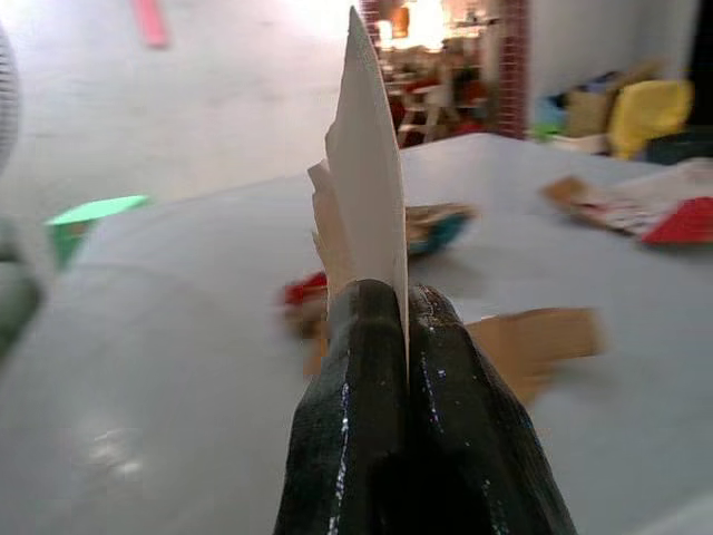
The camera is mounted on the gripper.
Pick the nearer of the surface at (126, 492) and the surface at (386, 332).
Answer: The surface at (386, 332)
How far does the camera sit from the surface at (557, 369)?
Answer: Approx. 26.2 centimetres
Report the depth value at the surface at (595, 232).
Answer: Approx. 43.7 centimetres
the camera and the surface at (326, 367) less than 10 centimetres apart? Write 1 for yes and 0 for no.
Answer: 1
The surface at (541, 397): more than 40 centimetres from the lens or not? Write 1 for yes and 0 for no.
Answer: 0
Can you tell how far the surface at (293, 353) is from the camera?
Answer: Approx. 32.2 centimetres
